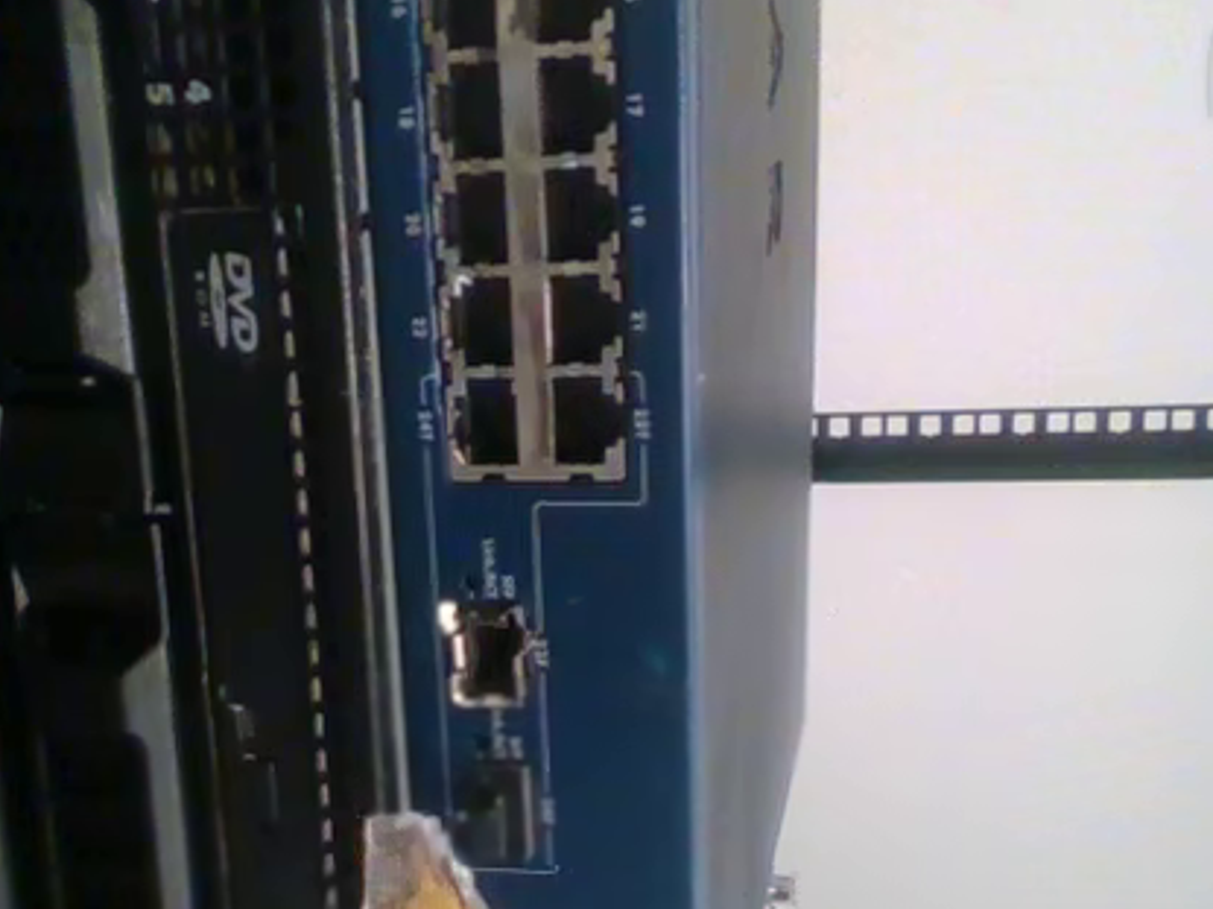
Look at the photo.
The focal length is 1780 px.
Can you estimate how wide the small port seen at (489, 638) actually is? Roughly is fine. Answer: 12 mm.
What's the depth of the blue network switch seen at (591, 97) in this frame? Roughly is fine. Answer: 236 mm.
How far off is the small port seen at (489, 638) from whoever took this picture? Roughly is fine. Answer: 261 mm.
